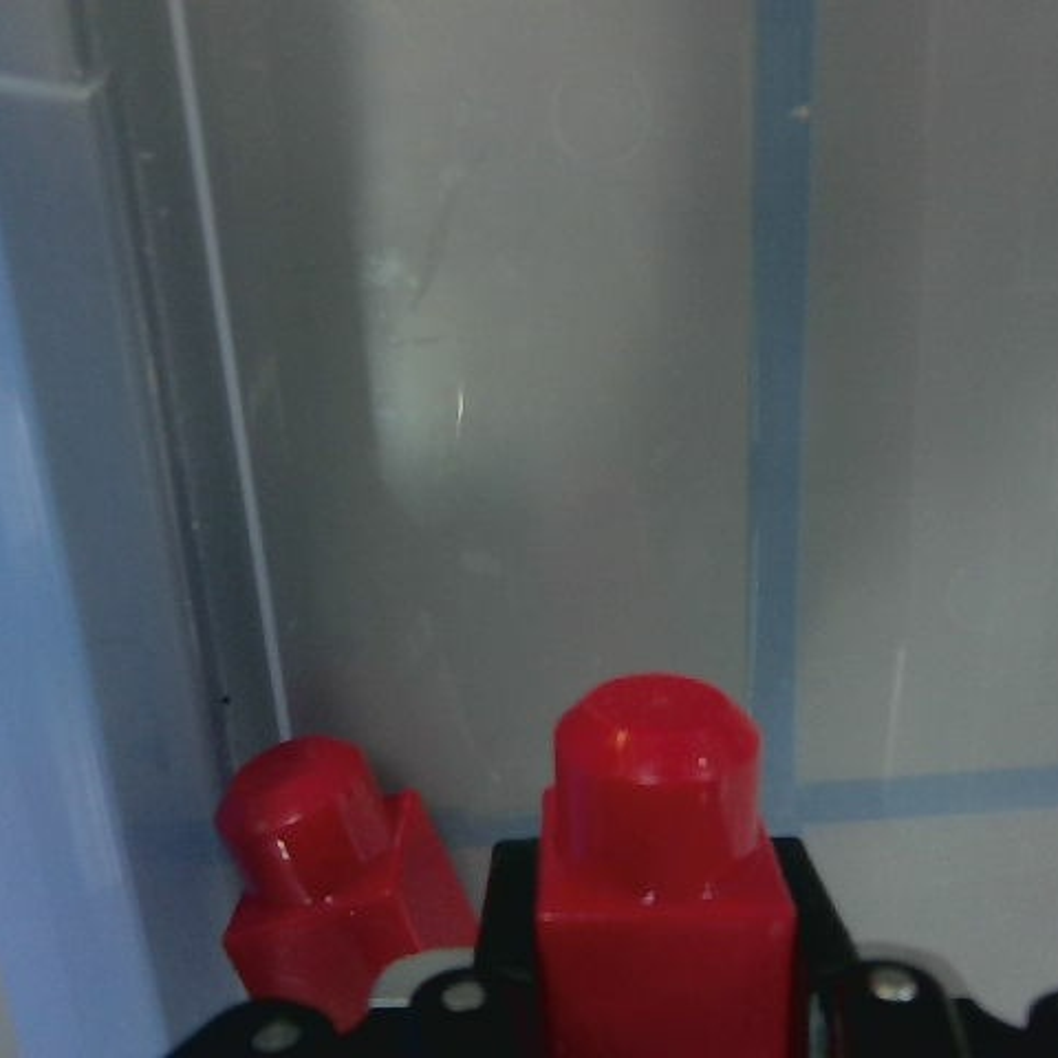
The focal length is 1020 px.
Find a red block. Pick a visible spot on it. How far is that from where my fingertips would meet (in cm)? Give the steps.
Where the fingertips would meet: pixel (647, 899), depth ≈ 16.0 cm
Red block: pixel (666, 915), depth ≈ 11.8 cm
Forward = object depth − fingertip depth = 11.8 − 16.0 = -4.2 cm
Right of the fingertips ≈ -0.1 cm
Down from the fingertips ≈ -1.3 cm
Total distance = √(forward² + right² + down²) = √((-4.2)² + (-0.1)² + (-1.3)²) = 4.4 cm
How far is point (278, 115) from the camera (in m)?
0.165
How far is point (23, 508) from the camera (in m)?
0.141
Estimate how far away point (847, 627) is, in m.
0.198
